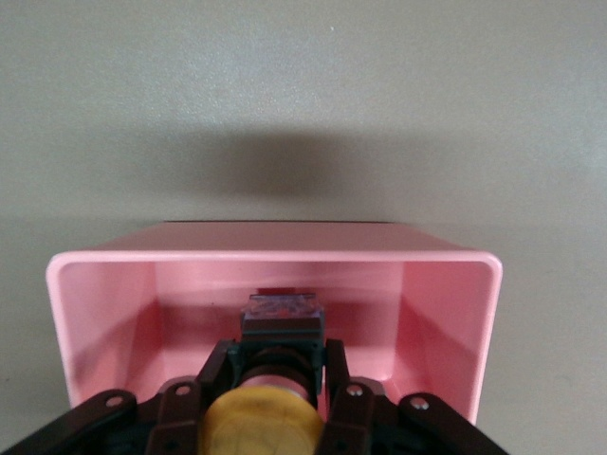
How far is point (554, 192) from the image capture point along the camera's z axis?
19.4 centimetres

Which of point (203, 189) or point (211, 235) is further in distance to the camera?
point (203, 189)

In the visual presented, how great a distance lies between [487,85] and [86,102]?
0.189 metres

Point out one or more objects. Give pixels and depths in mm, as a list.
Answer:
- pink box (275, 256): 118 mm
- yellow button (266, 423): 99 mm

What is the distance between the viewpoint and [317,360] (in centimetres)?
14.2

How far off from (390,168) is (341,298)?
72mm

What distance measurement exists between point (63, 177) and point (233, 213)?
0.082 meters

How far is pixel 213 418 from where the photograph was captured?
0.337 feet

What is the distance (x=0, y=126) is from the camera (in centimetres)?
16.5

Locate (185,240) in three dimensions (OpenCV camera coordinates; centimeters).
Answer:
(-4.4, 0.4, 13.5)

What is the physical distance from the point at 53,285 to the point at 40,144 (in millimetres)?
95

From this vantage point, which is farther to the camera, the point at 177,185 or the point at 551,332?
the point at 551,332

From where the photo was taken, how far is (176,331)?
7.63 inches

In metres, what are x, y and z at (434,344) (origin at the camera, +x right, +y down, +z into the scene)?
(0.058, 0.052, 0.163)

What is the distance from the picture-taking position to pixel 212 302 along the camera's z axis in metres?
0.192

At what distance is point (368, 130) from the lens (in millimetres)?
178

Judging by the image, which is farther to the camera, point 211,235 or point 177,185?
point 177,185

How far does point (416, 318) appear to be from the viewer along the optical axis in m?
0.182
